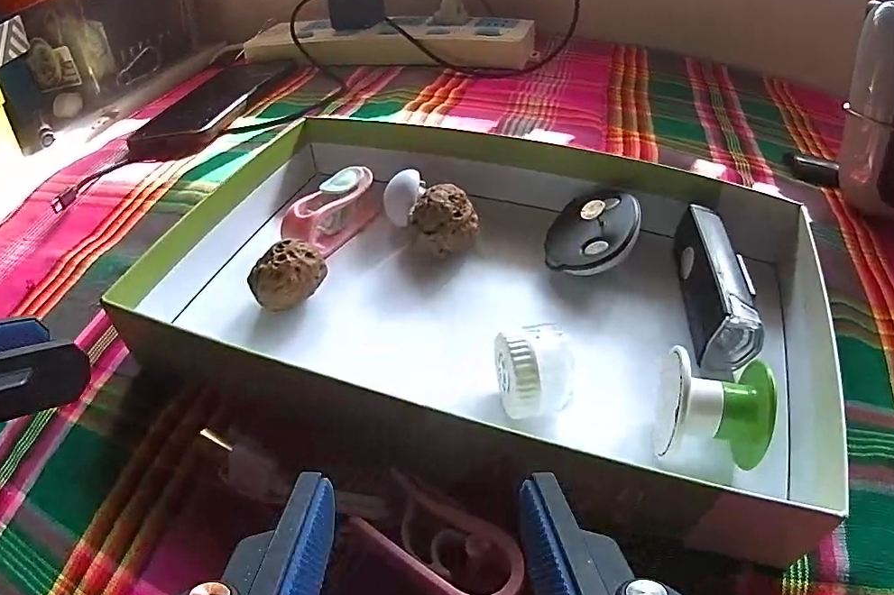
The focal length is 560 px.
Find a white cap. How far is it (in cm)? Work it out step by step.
Position in the image: (532, 361)
Edges: (529, 326), (541, 415)
Apparent span = √((541 − 529)² + (415 − 326)²) = 90 px
Real span ≈ 2.6 cm
Distance = focal length × real span ÷ apparent span = 560 × 2.6 ÷ 90 = 16.2 cm
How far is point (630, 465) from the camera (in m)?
0.119
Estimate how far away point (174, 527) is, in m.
0.156
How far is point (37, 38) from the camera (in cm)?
41.4
